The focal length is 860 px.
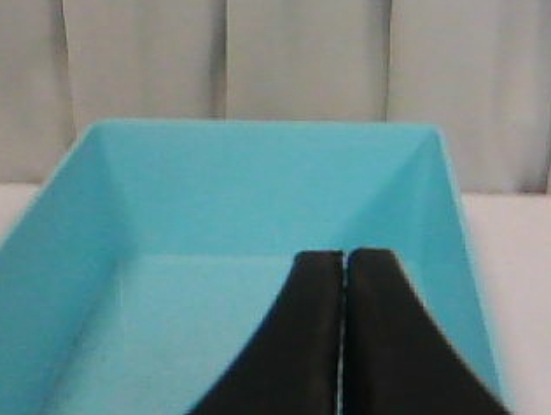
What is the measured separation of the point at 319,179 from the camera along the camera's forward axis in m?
0.584

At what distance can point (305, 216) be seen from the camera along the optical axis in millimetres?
598

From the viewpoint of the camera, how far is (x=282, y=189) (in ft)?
1.935

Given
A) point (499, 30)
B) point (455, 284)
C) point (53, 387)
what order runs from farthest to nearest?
point (499, 30) → point (53, 387) → point (455, 284)

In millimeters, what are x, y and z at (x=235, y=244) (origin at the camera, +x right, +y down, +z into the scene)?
(-28, 25, 610)

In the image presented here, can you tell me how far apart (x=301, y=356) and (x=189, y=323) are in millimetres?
468

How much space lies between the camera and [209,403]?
0.260 feet

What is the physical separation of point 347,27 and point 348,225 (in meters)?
0.156

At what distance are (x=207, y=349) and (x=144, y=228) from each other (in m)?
0.119

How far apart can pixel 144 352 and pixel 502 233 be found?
0.281 metres

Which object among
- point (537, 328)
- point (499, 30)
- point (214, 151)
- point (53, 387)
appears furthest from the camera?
point (499, 30)

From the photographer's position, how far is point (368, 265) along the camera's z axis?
0.108 meters

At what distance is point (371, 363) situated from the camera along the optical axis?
8.7cm

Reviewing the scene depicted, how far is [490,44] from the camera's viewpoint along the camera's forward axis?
2.078ft

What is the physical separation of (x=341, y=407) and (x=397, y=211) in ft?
1.625

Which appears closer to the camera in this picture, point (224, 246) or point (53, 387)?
point (53, 387)

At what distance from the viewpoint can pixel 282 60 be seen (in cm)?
65.3

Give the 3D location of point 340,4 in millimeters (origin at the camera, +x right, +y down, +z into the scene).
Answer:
(48, -152, 635)

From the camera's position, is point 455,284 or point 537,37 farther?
point 537,37

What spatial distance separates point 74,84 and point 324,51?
0.197m

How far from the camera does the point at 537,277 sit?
1.937ft

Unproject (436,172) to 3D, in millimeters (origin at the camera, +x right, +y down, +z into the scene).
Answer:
(102, -22, 544)

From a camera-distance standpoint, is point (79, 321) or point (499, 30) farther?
point (499, 30)
